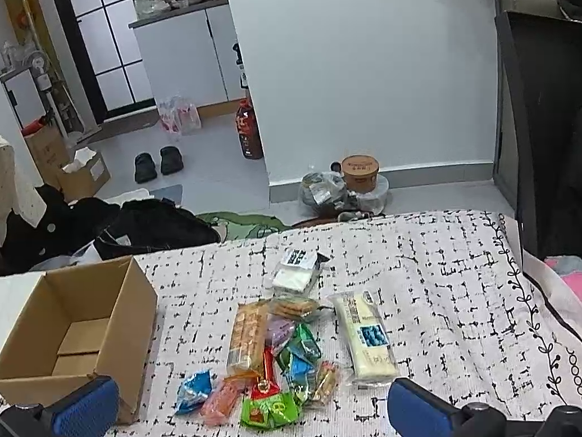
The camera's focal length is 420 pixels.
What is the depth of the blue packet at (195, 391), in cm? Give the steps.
Physical size ≈ 4.7 cm
Edge pixels: (175, 404), (211, 382)
Size in pixels = √((211 − 175)² + (404 − 382)²) = 42 px
Depth = focal length × physical size / size in pixels = 420 × 4.7 / 42 = 47.0 cm
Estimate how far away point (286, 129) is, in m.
1.508
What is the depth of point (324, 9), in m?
1.177
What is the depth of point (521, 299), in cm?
40.6
